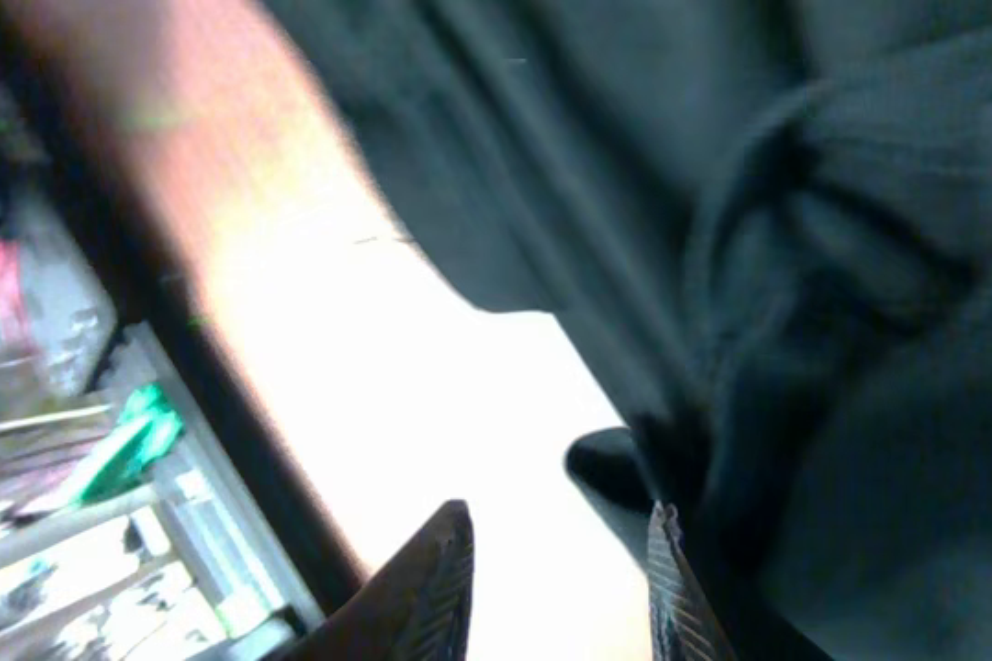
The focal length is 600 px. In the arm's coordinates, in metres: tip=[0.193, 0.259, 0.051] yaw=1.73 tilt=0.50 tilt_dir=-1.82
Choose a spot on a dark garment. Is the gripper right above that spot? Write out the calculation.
Dark garment: at (811, 201)
Where the gripper would land: (624, 474)
Gap right in the image ≈ 0.030 m
Gap up in the image ≈ 0.054 m
Image right, in the arm's axes = (cos(yaw), sin(yaw)) = (cos(1.73), sin(1.73)) = (-0.159, 0.987)
Image up, in the arm's axes = (-sin(yaw), cos(yaw)) = (-0.987, -0.159)
Move = gap right × image right + gap up × image up = 0.030 × (-0.159, 0.987) + 0.054 × (-0.987, -0.159) = (-0.058, 0.021) m
Target = tip + move = (0.193, 0.259) + (-0.058, 0.021) = (0.135, 0.280) m
Distance to move = √((-0.058)² + 0.021²) = 0.062 m
Lined up (within 0.02 m)? 0.062 ≥ 0.02, so no
